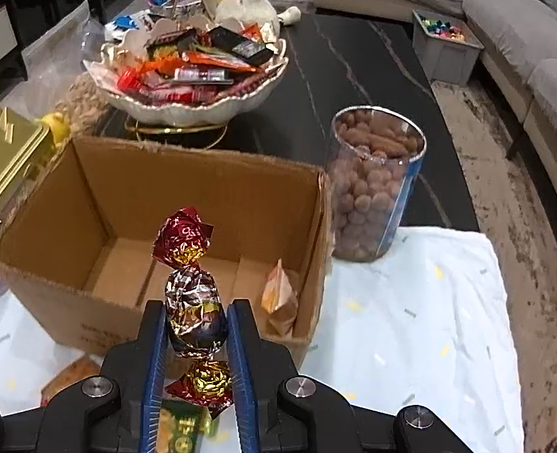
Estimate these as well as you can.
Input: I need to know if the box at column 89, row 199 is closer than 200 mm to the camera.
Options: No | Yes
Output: No
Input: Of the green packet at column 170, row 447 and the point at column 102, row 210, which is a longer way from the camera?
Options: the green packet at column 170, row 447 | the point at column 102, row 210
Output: the point at column 102, row 210
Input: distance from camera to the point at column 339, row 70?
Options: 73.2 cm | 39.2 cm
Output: 73.2 cm
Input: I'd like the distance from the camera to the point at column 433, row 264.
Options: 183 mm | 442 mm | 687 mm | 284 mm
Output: 442 mm
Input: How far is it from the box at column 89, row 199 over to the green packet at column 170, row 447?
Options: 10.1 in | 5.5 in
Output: 10.1 in
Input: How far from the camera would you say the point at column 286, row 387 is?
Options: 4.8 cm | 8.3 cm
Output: 8.3 cm
